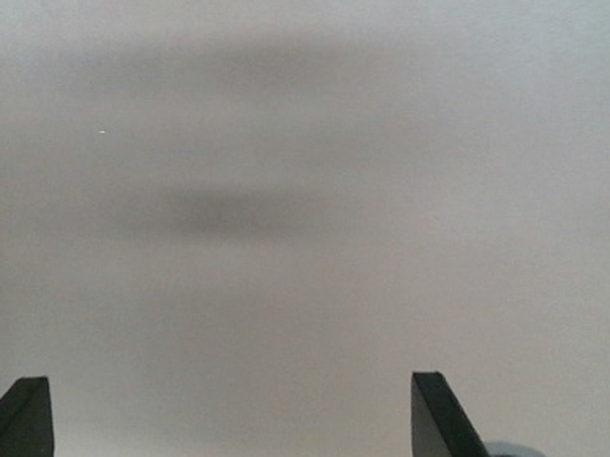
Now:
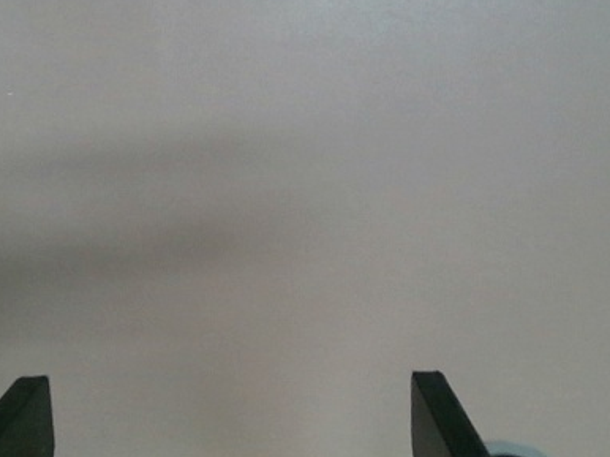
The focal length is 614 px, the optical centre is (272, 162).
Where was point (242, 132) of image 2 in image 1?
[449, 232]
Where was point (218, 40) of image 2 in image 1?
[429, 82]
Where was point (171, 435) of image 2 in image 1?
out of view
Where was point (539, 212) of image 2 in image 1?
out of view
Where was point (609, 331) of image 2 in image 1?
out of view
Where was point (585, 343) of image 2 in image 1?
out of view
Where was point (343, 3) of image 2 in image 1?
out of view
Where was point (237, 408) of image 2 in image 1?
out of view
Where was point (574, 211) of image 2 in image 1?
out of view
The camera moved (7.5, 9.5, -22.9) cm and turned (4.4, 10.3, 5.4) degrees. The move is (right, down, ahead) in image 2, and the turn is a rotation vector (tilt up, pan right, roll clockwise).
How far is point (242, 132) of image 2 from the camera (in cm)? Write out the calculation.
Same point in image 1: (449, 232)
Lens distortion: small
With the camera's turn undone = (449, 232) rotated by (-4.4, -10.3, -5.4) degrees = (343, 265)
Parallax in y = 265 − 132 = 133 px
Pixels from centre = 265 − 162 = 103 px
Depth = (focal length × move down − pixels from centre × move ahead) / parallax = (614 × 9.5 − 103 × (-22.9)) / 133 = (5833 − (-2358.7)) / 133 = 8191.7 / 133 = 61.6 cm
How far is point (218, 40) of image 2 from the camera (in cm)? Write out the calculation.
Same point in image 1: (429, 82)
Lens distortion: small
With the camera's turn undone = (429, 82) rotated by (-4.4, -10.3, -5.4) degrees = (309, 122)
Parallax in x = 309 − 218 = 91 px
Pixels from centre = 309 − 272 = 37 px
Depth = (focal length × move right − pixels from centre × move ahead) / parallax = (614 × 7.5 − 37 × (-22.9)) / 91 = (4605 − (-847.3)) / 91 = 5452.3 / 91 = 59.9 cm
